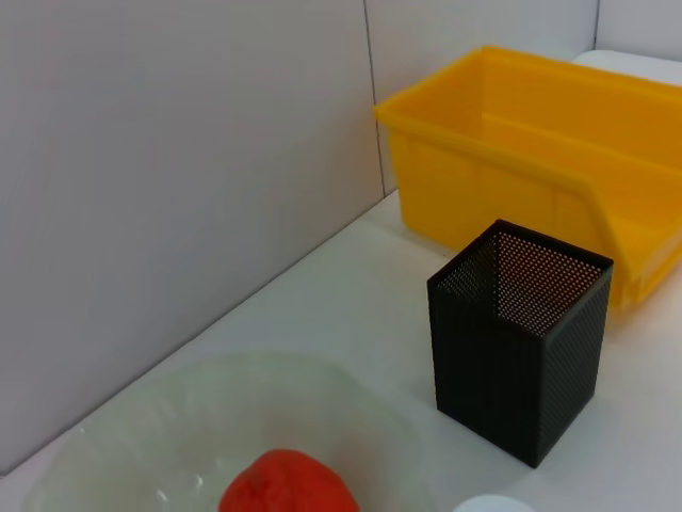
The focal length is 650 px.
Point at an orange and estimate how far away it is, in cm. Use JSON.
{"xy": [288, 486], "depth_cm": 32.2}
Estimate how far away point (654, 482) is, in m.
0.362
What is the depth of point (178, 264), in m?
0.469
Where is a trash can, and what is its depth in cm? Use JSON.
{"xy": [553, 192], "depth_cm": 41.9}
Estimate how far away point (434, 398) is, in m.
0.429
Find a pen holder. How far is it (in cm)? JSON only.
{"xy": [522, 341], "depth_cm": 32.5}
